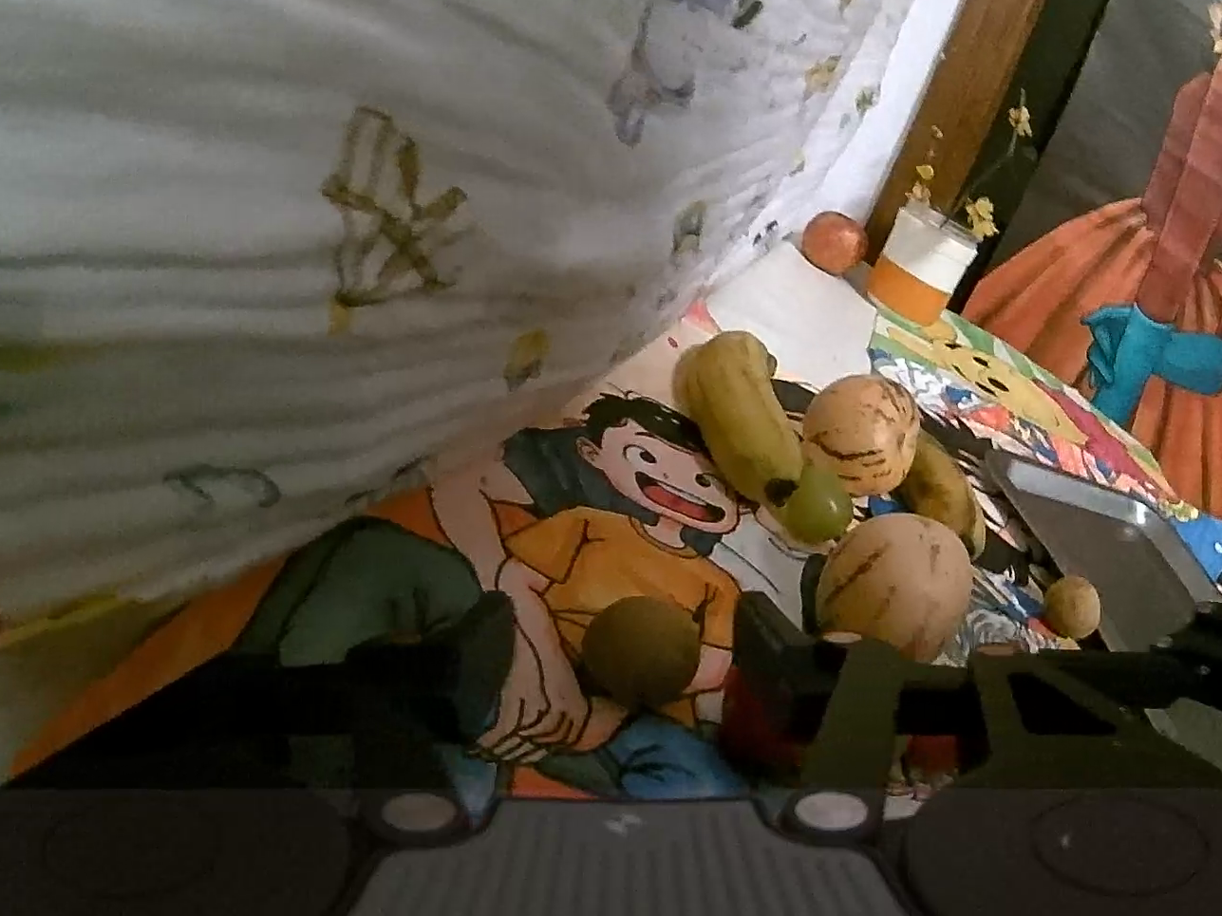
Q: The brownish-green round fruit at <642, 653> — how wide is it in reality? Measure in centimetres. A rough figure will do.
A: 3 centimetres.
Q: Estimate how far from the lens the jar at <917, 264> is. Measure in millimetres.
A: 583 millimetres.
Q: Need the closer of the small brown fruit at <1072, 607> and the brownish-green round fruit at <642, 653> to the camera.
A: The brownish-green round fruit.
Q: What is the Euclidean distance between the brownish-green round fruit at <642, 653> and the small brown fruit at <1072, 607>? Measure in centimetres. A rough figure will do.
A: 22 centimetres.
